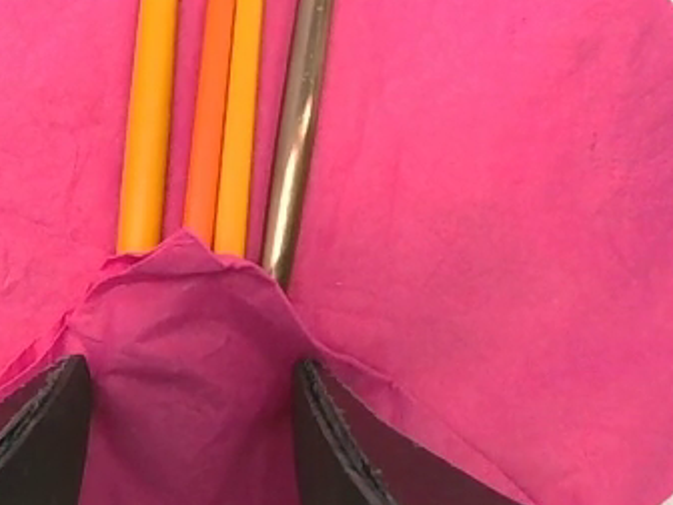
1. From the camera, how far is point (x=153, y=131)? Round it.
0.15 meters
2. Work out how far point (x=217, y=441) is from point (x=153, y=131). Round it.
0.06 meters
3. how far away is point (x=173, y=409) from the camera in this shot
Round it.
0.14 meters
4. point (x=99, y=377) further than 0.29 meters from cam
no
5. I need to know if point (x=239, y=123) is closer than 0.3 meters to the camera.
yes
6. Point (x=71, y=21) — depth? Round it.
0.15 meters
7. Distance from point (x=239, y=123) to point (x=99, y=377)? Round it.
0.06 meters
